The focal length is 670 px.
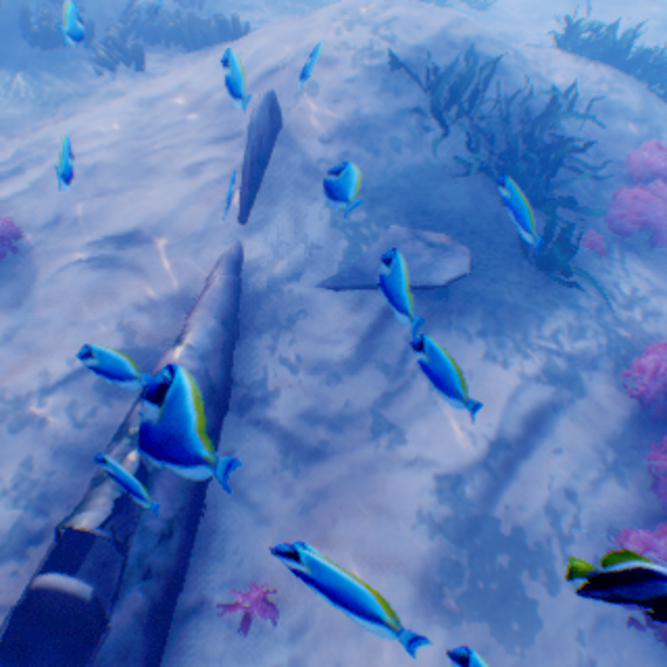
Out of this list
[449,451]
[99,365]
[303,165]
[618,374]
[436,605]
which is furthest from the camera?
[303,165]

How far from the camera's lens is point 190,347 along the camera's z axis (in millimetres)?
6564

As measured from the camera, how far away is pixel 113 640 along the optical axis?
16.2 feet

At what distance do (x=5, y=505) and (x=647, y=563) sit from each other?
562 cm

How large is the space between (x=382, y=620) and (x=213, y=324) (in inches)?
186

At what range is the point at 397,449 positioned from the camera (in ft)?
22.3

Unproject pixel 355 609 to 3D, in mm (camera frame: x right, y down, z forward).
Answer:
(72, 1029, 2620)

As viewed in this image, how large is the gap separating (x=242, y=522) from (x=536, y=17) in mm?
19273

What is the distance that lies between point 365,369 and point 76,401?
3.00 m

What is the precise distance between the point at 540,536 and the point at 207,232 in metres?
4.81

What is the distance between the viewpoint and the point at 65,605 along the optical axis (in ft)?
16.5

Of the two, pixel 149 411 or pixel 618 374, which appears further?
pixel 618 374

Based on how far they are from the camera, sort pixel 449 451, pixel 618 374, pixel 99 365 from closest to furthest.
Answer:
pixel 99 365 < pixel 449 451 < pixel 618 374

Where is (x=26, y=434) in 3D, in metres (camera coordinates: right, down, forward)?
(-3.02, 0.97, 6.45)

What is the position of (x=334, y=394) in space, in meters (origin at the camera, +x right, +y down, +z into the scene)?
(-0.01, 0.61, 7.00)

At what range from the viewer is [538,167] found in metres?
9.38

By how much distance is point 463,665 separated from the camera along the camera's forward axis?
319 centimetres

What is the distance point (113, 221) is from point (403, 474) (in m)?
4.52

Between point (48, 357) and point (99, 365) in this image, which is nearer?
point (99, 365)

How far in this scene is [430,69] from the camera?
31.8 feet

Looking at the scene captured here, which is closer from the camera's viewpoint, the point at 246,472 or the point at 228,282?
the point at 246,472

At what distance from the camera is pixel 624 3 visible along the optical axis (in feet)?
68.5

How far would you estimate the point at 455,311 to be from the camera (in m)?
7.72
